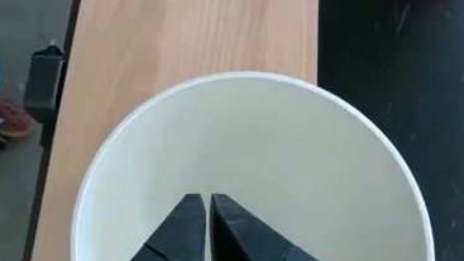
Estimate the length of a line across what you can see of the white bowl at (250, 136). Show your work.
Physical span ≈ 14.3 cm
Edge pixels: (81, 185), (414, 183)
Span in the image = √((414 − 81)² + (185 − 183)²) = 333 px
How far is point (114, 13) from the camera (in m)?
0.332
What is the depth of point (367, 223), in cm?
19.0
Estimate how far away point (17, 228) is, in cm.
106.5
